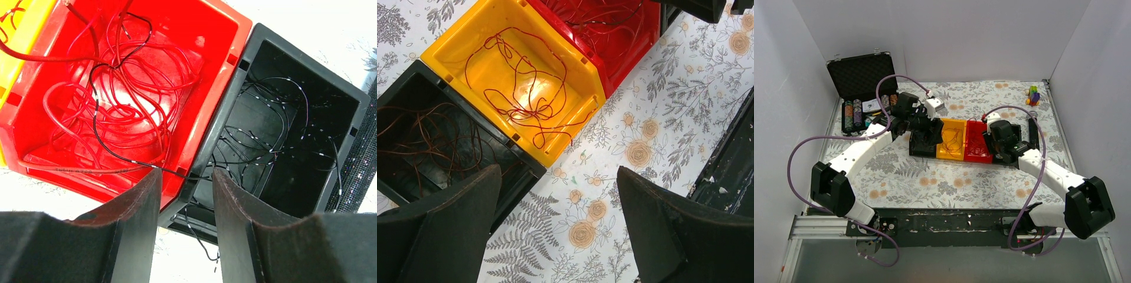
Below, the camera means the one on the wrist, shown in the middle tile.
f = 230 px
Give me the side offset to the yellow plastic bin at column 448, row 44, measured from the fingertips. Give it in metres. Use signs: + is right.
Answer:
-0.11
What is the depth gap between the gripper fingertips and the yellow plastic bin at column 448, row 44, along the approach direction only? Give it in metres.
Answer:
0.14
